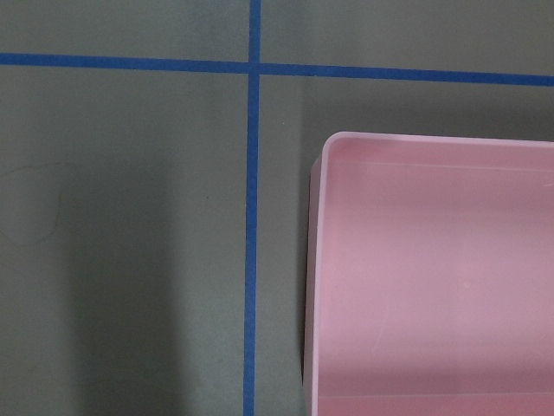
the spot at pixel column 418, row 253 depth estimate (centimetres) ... 37.7
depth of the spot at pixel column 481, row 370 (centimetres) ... 38.7
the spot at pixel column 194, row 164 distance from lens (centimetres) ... 36.1
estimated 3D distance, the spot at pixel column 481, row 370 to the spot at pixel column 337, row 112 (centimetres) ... 28.5
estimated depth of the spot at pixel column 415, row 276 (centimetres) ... 37.7
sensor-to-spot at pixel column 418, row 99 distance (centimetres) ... 37.6
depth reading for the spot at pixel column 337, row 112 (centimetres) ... 37.0
